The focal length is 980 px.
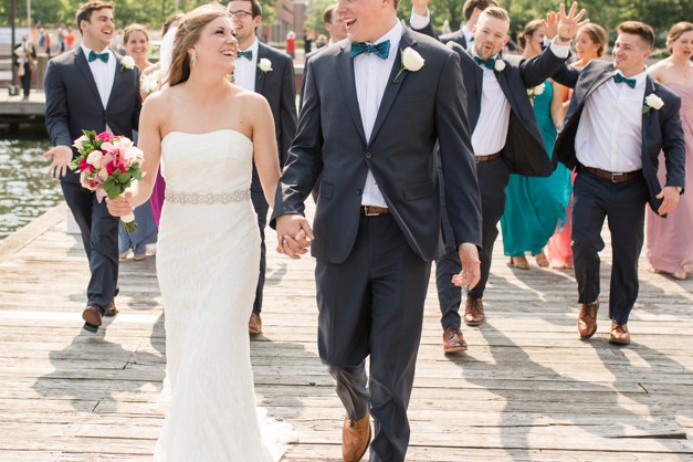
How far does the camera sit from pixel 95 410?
5.25m

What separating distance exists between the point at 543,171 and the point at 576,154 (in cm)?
27

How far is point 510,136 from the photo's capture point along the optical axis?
7021mm

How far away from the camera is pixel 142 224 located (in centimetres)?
955

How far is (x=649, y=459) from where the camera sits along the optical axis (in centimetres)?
479

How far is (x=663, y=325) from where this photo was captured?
742cm

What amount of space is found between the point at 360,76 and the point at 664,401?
2.88 metres

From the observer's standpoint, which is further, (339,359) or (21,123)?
(21,123)

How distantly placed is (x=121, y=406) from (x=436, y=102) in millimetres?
2558

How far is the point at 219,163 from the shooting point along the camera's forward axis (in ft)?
13.8

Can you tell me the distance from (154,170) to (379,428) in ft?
5.12

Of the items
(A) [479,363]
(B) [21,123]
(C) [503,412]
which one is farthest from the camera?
(B) [21,123]

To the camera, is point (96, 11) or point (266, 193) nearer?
point (266, 193)

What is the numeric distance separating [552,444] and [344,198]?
6.05 feet

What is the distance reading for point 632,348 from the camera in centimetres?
680

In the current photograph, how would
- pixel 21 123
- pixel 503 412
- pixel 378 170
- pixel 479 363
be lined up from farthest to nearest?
pixel 21 123, pixel 479 363, pixel 503 412, pixel 378 170

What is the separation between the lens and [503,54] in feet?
24.2

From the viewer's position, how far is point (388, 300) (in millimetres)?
3975

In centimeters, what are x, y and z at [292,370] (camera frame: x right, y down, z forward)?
(-33, 86, 604)

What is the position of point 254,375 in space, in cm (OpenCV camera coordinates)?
(-55, 87, 593)

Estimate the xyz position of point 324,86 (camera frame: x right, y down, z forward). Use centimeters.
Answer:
(-9, -60, 406)

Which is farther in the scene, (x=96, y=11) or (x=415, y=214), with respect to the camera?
(x=96, y=11)

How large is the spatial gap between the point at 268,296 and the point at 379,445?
423cm
